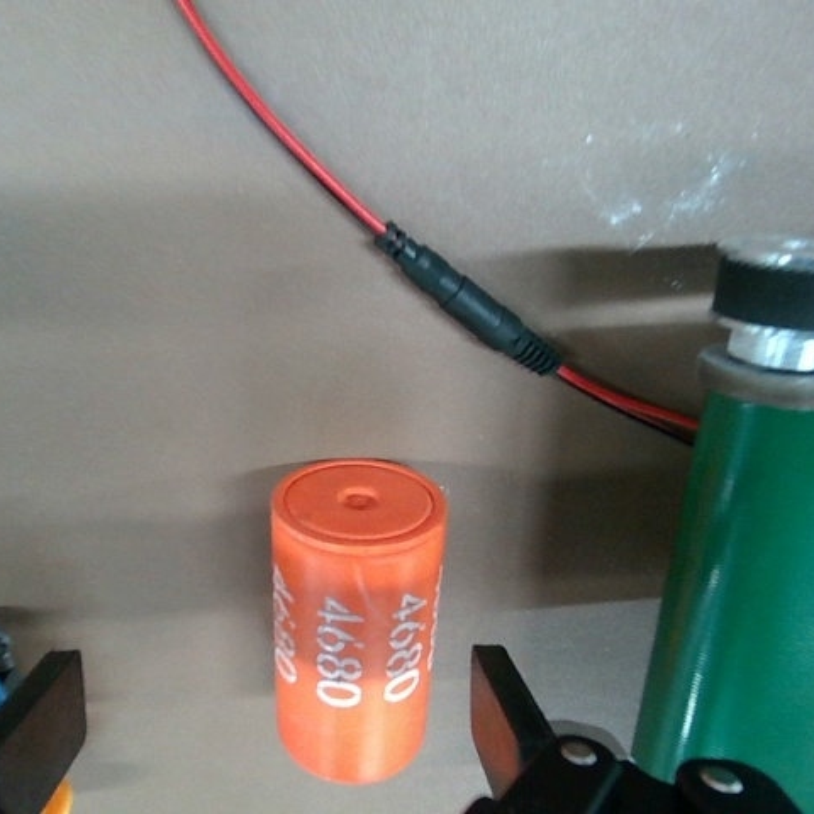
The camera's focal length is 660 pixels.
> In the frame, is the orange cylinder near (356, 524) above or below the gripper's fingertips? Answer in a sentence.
The orange cylinder near (356, 524) appears above the gripper's fingertips in the frame.
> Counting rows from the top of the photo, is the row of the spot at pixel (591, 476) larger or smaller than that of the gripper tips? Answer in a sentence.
The row number is smaller for the spot at pixel (591, 476).
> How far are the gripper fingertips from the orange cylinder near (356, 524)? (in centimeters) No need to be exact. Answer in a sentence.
The distance separating the orange cylinder near (356, 524) from the fingertips is 4 cm.
